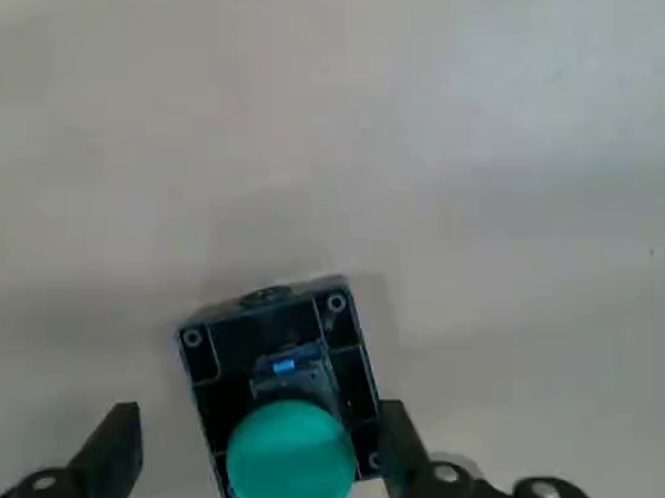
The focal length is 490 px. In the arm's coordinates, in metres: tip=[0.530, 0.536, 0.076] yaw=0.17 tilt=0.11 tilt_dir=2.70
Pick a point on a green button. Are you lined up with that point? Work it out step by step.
Green button: pixel (290, 455)
Spot straight below the gripper: (266, 402)
Offset right in the image ≈ 0.009 m
Offset up in the image ≈ -0.015 m
Image right, in the arm's axes = (cos(yaw), sin(yaw)) = (cos(0.17), sin(0.17)) = (0.986, 0.169)
Image up, in the arm's axes = (-sin(yaw), cos(yaw)) = (-0.169, 0.986)
Move = offset right · image right + offset up · image up = 0.009 · (0.986, 0.169) + (-0.015) · (-0.169, 0.986) = (0.011, -0.013) m
Goal = tip + move = (0.530, 0.536) + (0.011, -0.013) = (0.541, 0.523) m
Distance to move = √(0.011² + (-0.013)²) = 0.017 m
Lined up (within 0.02 m)? 0.017 < 0.02, so yes
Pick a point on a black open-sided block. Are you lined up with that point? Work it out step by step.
Black open-sided block: pixel (240, 344)
Spot straight below the gripper: (266, 402)
Offset right in the image ≈ -0.015 m
Offset up in the image ≈ 0.011 m
Image right, in the arm's axes = (cos(yaw), sin(yaw)) = (cos(0.17), sin(0.17)) = (0.986, 0.169)
Image up, in the arm's axes = (-sin(yaw), cos(yaw)) = (-0.169, 0.986)
Move = offset right · image right + offset up · image up = -0.015 · (0.986, 0.169) + 0.011 · (-0.169, 0.986) = (-0.017, 0.008) m
Goal = tip + move = (0.530, 0.536) + (-0.017, 0.008) = (0.513, 0.544) m
Distance to move = √((-0.017)² + 0.008²) = 0.019 m
Lined up (within 0.02 m)? 0.019 < 0.02, so yes
